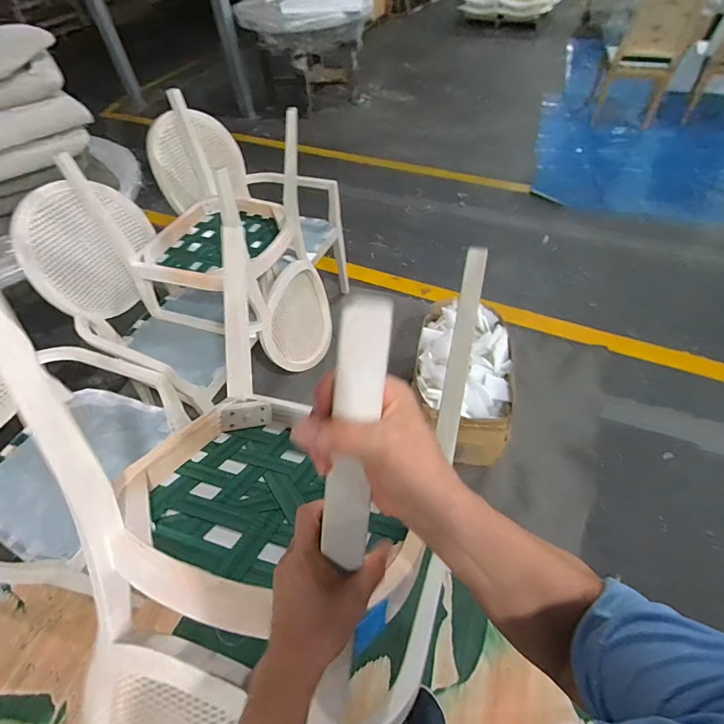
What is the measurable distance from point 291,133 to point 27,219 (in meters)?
0.83

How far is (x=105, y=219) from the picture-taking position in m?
1.32

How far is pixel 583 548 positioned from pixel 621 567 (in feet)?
0.39

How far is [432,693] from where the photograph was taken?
3.754 feet

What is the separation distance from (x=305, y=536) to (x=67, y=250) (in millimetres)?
1358

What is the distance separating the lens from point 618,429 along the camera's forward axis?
157.6cm

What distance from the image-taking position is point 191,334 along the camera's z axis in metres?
1.54

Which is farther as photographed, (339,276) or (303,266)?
(339,276)

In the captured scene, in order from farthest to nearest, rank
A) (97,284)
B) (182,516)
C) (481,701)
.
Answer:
(97,284), (481,701), (182,516)

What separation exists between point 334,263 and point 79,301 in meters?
1.18

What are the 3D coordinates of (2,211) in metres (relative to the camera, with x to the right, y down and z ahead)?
(-1.115, -0.468, 1.232)

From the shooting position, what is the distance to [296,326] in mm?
1779

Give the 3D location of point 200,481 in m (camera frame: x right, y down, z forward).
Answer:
(-0.291, 0.214, 0.715)

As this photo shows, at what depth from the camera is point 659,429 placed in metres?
1.58

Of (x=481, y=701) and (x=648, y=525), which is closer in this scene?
(x=481, y=701)

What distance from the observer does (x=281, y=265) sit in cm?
165.3

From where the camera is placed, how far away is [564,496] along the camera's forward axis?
4.716 feet

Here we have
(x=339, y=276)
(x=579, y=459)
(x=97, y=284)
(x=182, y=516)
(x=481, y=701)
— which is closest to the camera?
(x=182, y=516)

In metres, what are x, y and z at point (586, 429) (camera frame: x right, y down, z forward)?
(0.914, 0.273, 1.616)

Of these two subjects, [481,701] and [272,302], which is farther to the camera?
[272,302]

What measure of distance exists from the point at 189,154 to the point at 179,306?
0.62m

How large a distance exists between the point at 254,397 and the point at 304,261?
86.2 cm

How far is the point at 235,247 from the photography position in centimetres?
82.8
